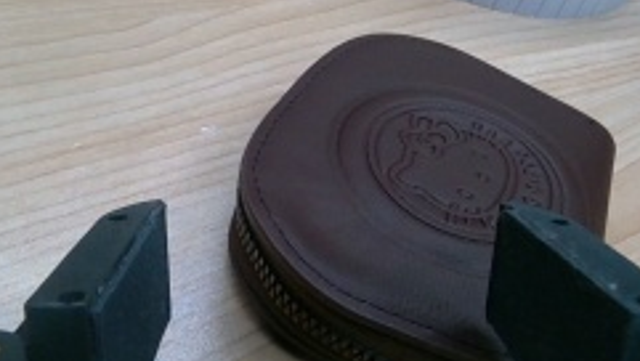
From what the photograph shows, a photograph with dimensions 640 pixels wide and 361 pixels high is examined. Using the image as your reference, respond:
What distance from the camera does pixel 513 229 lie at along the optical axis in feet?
0.304

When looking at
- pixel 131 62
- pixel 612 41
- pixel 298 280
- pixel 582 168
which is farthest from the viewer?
pixel 612 41

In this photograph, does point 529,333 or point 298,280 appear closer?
point 529,333

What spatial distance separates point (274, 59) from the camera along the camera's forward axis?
20.2 cm

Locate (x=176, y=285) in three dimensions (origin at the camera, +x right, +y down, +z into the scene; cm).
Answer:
(-3.5, 2.5, 13.6)

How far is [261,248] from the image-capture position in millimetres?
122

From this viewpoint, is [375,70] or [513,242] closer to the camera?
[513,242]

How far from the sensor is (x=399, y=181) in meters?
0.137

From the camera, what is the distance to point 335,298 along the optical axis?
0.363ft

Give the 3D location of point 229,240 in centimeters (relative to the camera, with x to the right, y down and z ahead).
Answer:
(-2.3, 1.5, 14.3)

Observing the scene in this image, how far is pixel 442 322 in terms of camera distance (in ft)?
0.373

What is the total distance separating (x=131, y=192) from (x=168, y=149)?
0.74 inches

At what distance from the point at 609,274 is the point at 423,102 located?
3.55 inches

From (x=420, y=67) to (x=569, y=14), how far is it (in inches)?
5.29

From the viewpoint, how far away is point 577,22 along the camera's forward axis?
0.270 meters

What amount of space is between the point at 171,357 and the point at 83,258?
0.055m

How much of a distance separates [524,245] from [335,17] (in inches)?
6.24

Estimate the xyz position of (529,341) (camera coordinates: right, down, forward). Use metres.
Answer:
(0.031, 0.024, 0.087)

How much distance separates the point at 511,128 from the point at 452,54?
0.109 feet

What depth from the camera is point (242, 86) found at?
0.189 m

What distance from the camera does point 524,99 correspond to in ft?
0.564

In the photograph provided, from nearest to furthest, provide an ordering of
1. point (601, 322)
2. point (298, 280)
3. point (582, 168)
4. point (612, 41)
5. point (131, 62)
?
point (601, 322), point (298, 280), point (582, 168), point (131, 62), point (612, 41)

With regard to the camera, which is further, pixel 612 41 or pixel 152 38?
pixel 612 41
